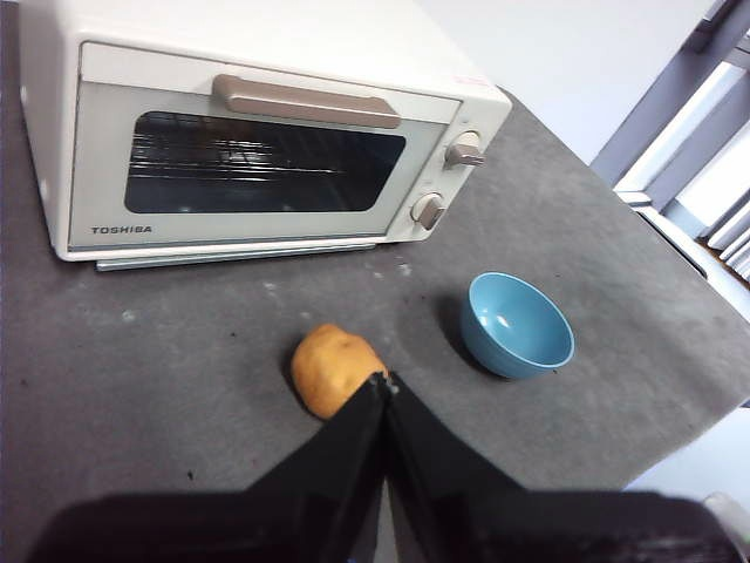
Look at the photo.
- Estimate the sideways and vertical offset of the cream Toshiba oven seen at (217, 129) from the gripper's line of sight.
- left by 11.6cm, then up by 4.0cm
- How far ahead of your fingertips is the cream Toshiba oven, counting only the way the gripper faces?
- 27.9cm
